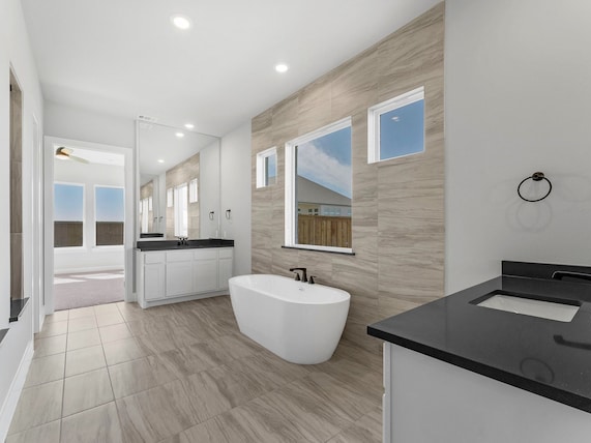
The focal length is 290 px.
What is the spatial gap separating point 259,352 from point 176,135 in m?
3.79

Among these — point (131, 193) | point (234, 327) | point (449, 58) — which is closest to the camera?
point (449, 58)

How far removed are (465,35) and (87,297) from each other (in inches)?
224

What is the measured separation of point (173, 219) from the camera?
190 inches

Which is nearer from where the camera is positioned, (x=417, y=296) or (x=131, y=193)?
(x=417, y=296)

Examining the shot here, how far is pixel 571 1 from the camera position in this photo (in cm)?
168

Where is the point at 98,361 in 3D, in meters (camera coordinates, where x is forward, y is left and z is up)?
(2.45, 1.71, -1.22)

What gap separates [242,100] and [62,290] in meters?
4.54

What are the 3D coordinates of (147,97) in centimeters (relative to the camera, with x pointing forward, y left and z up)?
(365, 190, 159)

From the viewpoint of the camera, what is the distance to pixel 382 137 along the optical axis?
9.22ft

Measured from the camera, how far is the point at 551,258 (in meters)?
1.72

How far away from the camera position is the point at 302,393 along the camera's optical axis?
205 cm

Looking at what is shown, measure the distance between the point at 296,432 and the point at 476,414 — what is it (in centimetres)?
129

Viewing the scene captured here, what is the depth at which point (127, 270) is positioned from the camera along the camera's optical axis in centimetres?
429

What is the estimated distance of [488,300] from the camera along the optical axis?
1.42 metres

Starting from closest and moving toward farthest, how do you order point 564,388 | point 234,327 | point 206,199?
point 564,388 < point 234,327 < point 206,199

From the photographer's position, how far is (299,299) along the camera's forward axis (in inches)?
125

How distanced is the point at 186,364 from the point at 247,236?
230 cm

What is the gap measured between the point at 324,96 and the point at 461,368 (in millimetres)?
3007

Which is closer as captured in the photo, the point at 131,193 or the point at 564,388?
the point at 564,388

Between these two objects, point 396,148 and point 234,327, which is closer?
point 396,148

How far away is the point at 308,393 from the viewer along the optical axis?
2.05 metres

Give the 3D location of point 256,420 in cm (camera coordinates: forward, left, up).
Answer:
(176, 24, -121)
